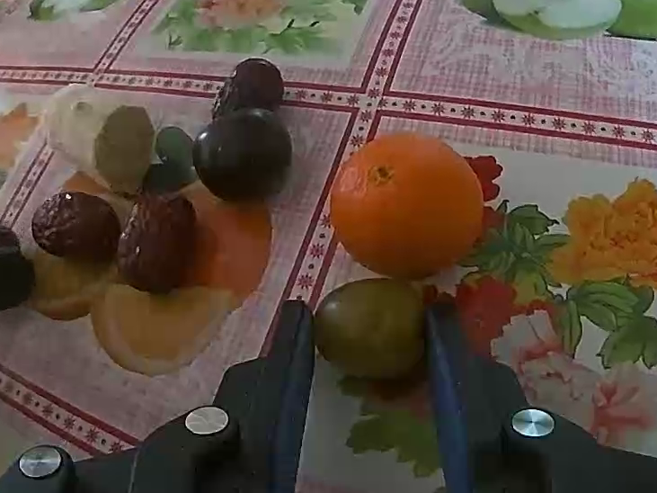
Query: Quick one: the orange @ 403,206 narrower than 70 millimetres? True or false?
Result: True.
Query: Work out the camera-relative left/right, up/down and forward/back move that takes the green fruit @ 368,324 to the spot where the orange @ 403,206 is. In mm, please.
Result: Right by 8 millimetres, up by 25 millimetres and forward by 6 millimetres.
